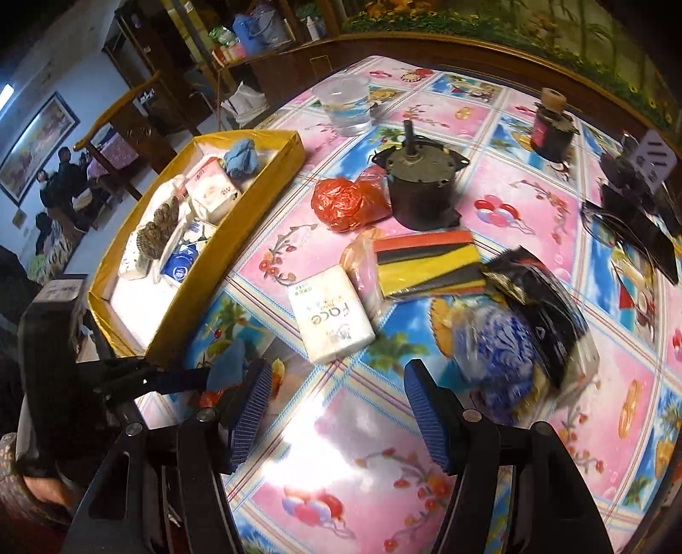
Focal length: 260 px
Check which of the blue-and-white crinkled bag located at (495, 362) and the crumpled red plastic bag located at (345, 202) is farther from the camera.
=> The crumpled red plastic bag
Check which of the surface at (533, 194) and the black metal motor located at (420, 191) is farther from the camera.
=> The surface at (533, 194)
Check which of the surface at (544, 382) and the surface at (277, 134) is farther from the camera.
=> The surface at (277, 134)
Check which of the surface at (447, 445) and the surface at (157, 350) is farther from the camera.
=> The surface at (157, 350)
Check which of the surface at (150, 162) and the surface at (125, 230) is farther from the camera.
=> The surface at (150, 162)
